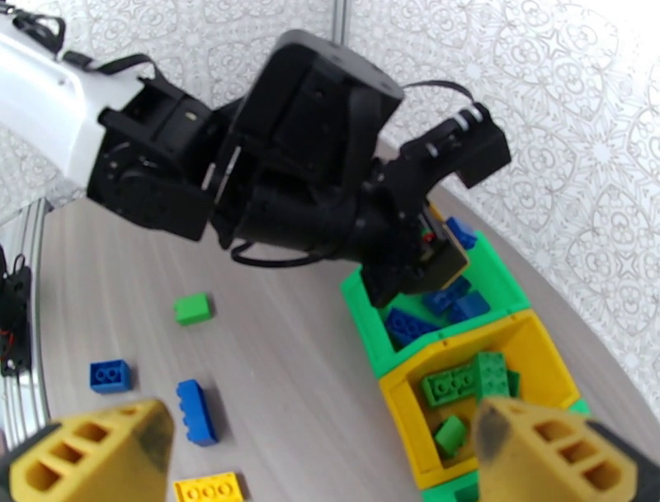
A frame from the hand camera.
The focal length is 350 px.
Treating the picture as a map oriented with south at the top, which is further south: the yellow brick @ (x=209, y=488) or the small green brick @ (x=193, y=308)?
the small green brick
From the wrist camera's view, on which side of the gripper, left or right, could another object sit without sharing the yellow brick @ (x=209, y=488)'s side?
right
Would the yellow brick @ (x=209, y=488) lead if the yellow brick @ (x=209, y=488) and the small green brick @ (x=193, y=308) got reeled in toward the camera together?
yes
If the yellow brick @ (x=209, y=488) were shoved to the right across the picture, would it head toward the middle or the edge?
the middle
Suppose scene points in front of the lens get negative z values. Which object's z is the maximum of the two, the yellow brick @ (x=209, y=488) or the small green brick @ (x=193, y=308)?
the yellow brick
